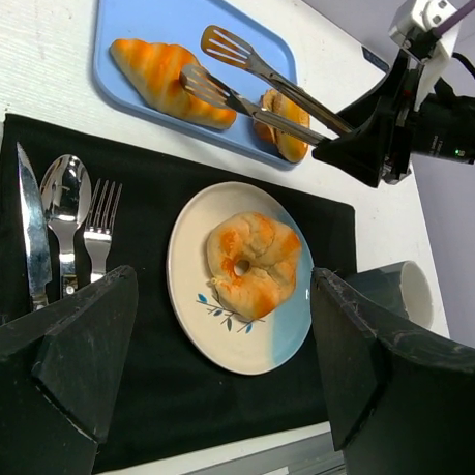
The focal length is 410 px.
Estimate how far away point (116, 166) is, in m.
0.38
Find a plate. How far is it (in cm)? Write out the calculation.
Location: (249, 348)
Edges: (234, 371), (244, 183)
Size in pixels = √((244 − 234)² + (371 − 183)²) = 188 px
Physical size ≈ 20.7 cm
Distance = focal length × physical size / size in pixels = 410 × 20.7 / 188 = 45.1 cm
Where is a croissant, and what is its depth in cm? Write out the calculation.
Location: (151, 65)
Edges: (138, 39), (209, 127)
Size in pixels = √((209 − 138)² + (127 − 39)²) = 113 px
Physical size ≈ 12.0 cm
Distance = focal length × physical size / size in pixels = 410 × 12.0 / 113 = 43.5 cm
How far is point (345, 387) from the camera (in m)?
0.10
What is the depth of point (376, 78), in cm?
85.1
